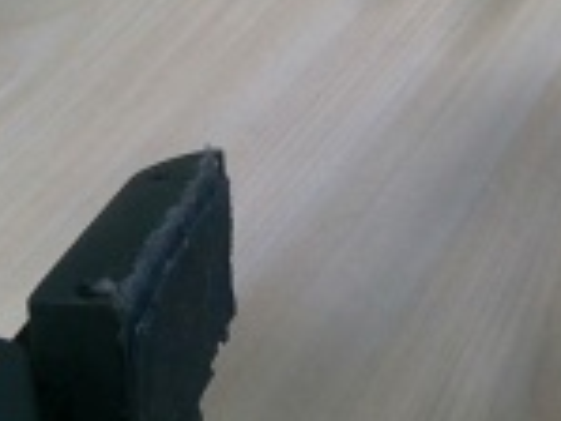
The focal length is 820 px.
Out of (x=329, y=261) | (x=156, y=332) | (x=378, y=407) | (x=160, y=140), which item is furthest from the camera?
(x=160, y=140)

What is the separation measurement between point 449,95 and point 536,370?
7.7 cm

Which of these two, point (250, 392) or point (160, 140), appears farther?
point (160, 140)

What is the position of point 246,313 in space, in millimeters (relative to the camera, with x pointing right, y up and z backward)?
(-7, -22, -180)

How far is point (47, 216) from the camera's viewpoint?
20.0 cm

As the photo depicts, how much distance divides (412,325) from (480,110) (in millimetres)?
63

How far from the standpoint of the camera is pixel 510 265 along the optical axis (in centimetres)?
17.9

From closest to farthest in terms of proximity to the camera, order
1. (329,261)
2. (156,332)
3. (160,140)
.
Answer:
(156,332), (329,261), (160,140)

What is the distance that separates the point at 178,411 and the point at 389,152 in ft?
0.42

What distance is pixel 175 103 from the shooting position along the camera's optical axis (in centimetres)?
21.7

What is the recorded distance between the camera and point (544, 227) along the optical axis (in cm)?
18.3

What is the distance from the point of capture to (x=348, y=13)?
0.756 feet

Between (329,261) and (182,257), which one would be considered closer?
(182,257)

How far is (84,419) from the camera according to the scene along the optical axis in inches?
2.94

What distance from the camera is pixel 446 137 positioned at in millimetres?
202

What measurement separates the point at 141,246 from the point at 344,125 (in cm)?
13.2

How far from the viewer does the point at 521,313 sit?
0.565 ft

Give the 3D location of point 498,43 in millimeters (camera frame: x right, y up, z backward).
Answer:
(60, 46, -218)

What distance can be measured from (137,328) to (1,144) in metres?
0.15

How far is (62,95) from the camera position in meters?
0.22

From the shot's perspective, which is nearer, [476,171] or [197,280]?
[197,280]

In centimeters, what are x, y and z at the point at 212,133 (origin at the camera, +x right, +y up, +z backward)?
(-1.6, 2.0, -21.0)

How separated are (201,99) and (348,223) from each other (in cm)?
5.5
